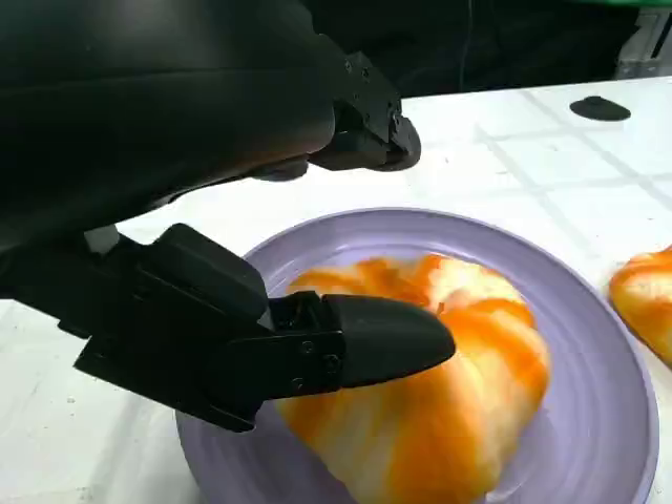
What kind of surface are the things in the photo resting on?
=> A white surface with a grid of lines
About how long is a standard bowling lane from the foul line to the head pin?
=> It is about 18.3 metres, or 60 feet, long.
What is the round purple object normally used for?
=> Serving or holding food
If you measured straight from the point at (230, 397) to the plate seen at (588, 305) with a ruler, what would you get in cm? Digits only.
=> 17.9
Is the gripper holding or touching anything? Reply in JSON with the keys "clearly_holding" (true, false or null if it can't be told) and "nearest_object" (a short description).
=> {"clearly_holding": null, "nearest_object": "orange and white rounded object"}
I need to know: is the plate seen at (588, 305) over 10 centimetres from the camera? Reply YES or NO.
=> YES.
